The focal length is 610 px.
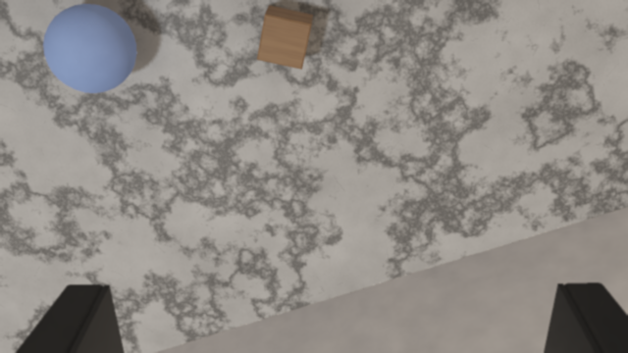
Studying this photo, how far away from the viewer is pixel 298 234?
49.0 cm

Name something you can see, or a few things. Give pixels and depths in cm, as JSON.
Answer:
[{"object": "ball", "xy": [89, 48], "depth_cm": 37.0}, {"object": "cube", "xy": [285, 36], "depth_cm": 38.8}]

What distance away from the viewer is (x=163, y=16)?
0.41 meters

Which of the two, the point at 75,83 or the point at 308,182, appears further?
the point at 308,182

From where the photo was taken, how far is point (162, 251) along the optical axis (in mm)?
500

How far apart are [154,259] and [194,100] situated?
146 millimetres

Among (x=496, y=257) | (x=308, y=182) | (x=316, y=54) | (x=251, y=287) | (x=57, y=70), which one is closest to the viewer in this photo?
(x=57, y=70)

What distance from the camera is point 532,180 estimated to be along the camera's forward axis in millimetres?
463

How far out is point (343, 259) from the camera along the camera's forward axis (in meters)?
0.50

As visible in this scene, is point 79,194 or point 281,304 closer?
point 79,194

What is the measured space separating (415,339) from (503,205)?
43.1 centimetres

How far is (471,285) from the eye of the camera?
2.964ft

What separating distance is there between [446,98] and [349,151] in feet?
0.26

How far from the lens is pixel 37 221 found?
49.0 centimetres

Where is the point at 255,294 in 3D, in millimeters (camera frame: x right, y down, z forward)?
(-50, 100, 518)

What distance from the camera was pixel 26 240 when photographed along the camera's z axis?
499 mm

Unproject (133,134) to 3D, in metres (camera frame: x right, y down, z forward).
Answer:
(-0.134, -0.031, 0.454)

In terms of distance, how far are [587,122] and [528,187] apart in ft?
0.21
